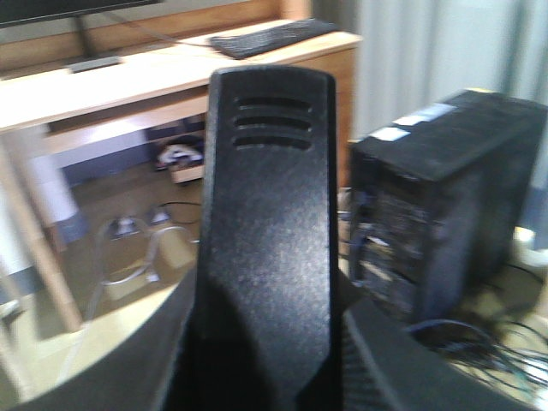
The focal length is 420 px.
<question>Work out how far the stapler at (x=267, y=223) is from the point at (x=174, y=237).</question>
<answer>67.3 inches</answer>
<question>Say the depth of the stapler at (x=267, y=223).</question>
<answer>4.0 inches</answer>
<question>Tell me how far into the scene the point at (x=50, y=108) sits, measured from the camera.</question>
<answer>42.4 inches</answer>
